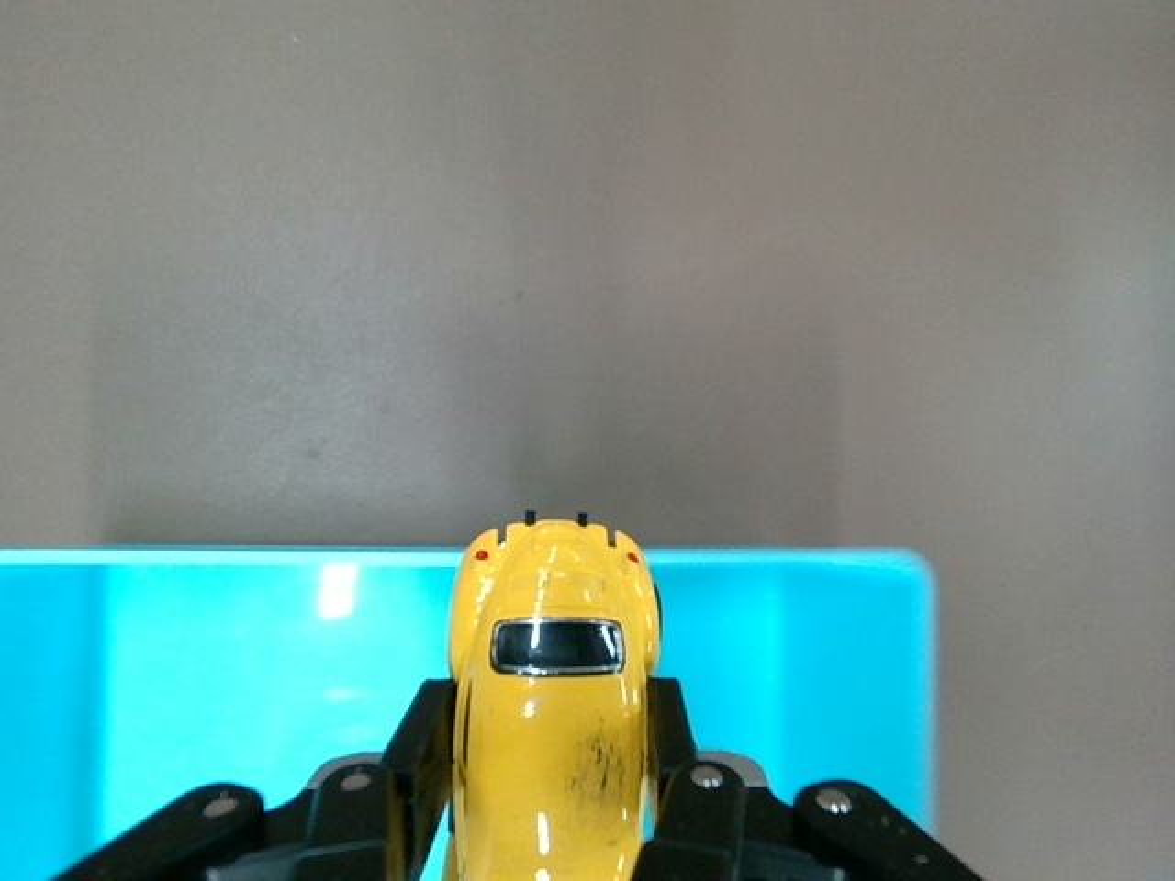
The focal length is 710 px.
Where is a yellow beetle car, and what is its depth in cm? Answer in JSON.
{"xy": [557, 613], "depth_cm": 14.1}
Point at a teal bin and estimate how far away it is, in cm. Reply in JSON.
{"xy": [169, 670], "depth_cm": 28.3}
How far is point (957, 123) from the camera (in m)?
0.357
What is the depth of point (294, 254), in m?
0.299
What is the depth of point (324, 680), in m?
0.294
